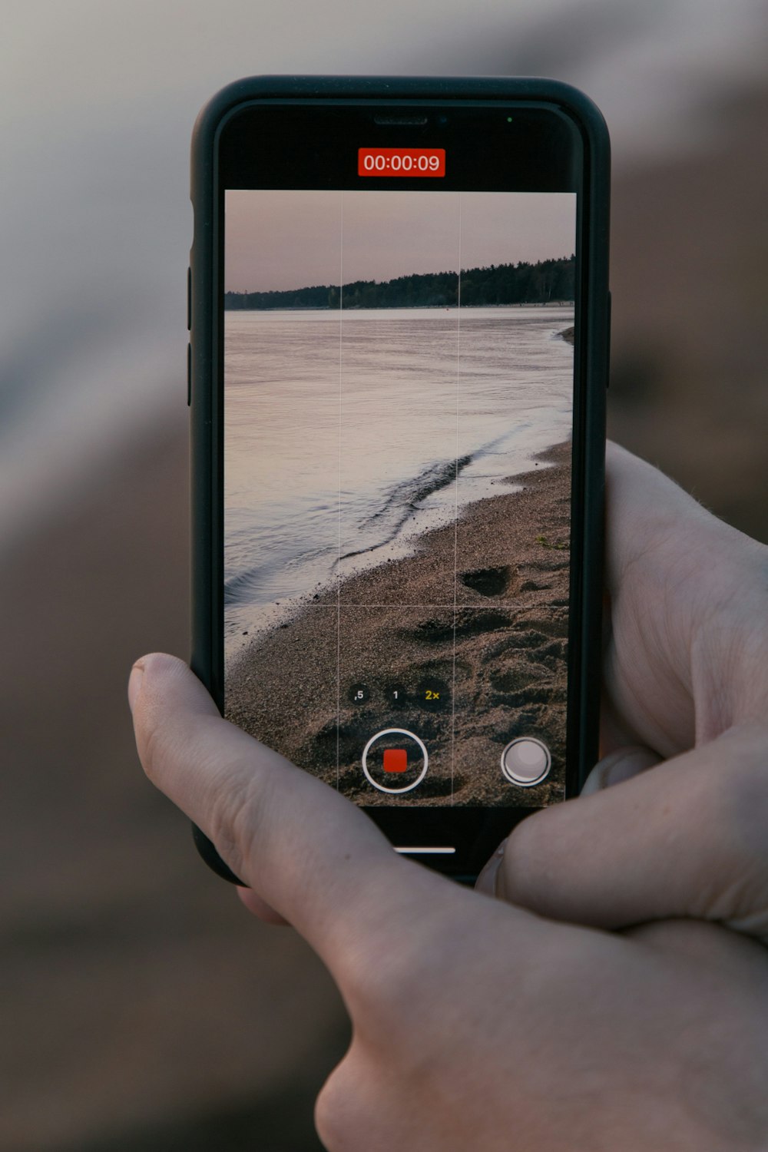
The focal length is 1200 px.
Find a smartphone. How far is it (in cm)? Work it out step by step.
Pixel: (402, 439)
Endpoints: (385, 82), (431, 865)
Apparent span = √((431 - 385)² + (865 - 82)²) = 784 px
Actual span ≈ 14.5 cm
Depth = focal length · actual span / apparent span = 1200 · 14.5 / 784 = 22.2 cm
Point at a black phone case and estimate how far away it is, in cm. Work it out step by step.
Pixel: (211, 359)
Endpoints: (383, 76), (458, 877)
Apparent span = √((458 - 383)² + (877 - 76)²) = 805 px
Actual span ≈ 14.6 cm
Depth = focal length · actual span / apparent span = 1200 · 14.6 / 805 = 21.8 cm
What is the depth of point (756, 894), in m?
0.150
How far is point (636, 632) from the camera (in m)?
0.215
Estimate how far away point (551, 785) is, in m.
0.222
